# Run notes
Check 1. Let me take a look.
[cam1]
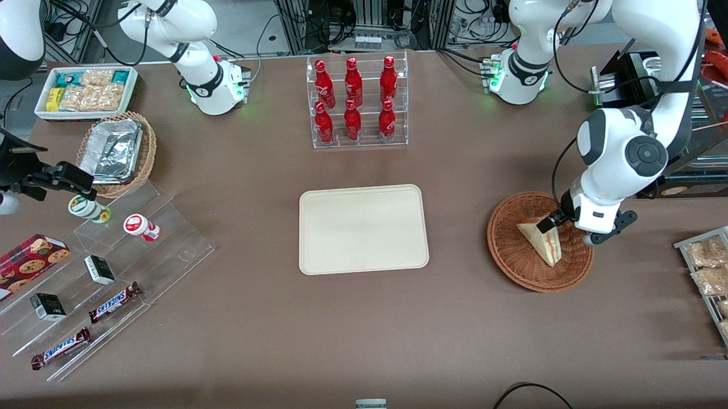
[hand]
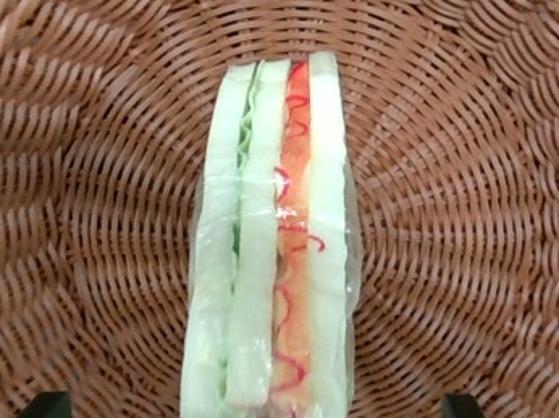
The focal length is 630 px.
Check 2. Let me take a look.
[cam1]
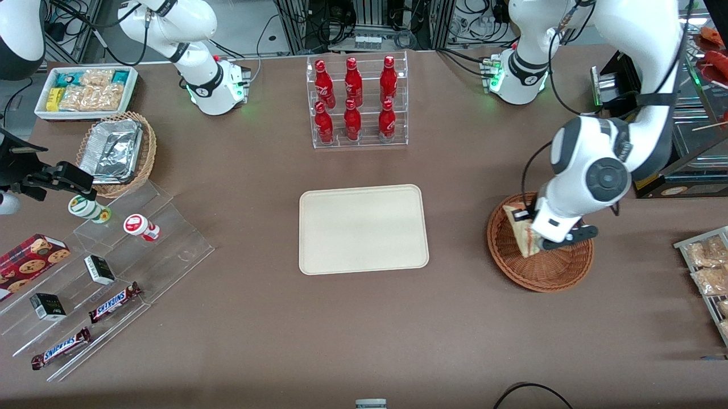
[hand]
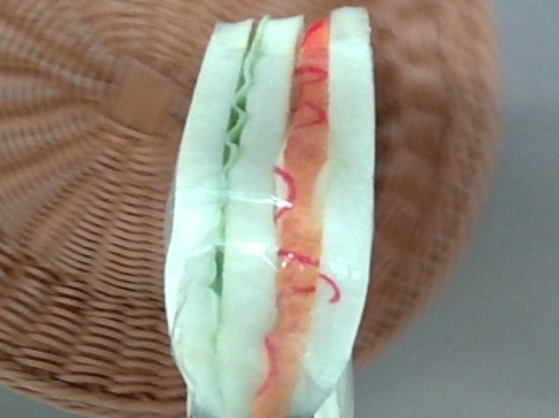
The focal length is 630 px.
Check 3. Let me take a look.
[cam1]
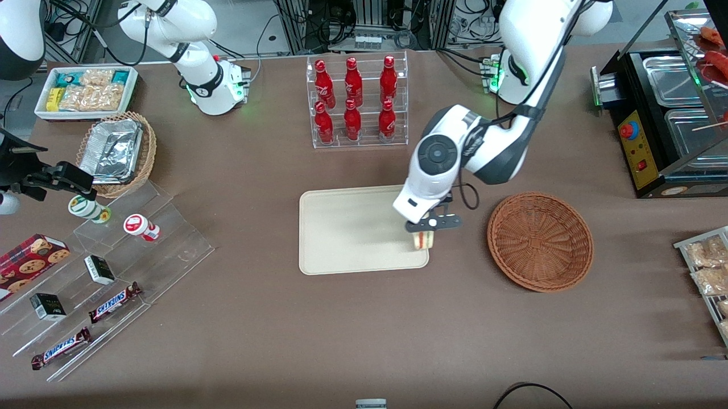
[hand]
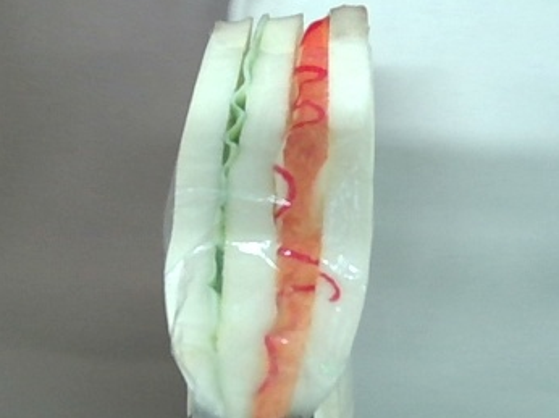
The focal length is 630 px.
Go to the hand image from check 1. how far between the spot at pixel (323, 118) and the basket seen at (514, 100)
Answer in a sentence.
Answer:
From the spot at pixel (323, 118) to the basket seen at (514, 100) it is 10.1 cm.
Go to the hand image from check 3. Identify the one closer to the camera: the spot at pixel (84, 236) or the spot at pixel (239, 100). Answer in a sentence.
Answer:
Depth-wise, of the spot at pixel (84, 236) and the spot at pixel (239, 100), the nearer is the spot at pixel (239, 100).
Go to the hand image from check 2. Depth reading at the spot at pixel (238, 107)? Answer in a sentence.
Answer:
From where the picture was taken, the spot at pixel (238, 107) is about 15.4 cm away.
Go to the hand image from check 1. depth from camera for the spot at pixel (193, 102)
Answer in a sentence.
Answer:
From where the picture was taken, the spot at pixel (193, 102) is about 27.7 cm away.
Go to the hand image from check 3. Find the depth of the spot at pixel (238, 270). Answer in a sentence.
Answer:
The scene depth at the spot at pixel (238, 270) is 12.9 cm.
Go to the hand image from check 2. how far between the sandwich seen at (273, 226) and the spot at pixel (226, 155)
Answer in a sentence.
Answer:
A string stretched from the sandwich seen at (273, 226) to the spot at pixel (226, 155) would measure 2.2 cm.
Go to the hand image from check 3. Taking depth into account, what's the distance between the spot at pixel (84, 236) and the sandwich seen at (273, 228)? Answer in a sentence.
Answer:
The 3D distance between the spot at pixel (84, 236) and the sandwich seen at (273, 228) comes to 21.0 cm.
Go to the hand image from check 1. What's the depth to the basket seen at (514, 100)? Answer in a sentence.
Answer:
In camera coordinates, the basket seen at (514, 100) has a depth of 27.0 cm.
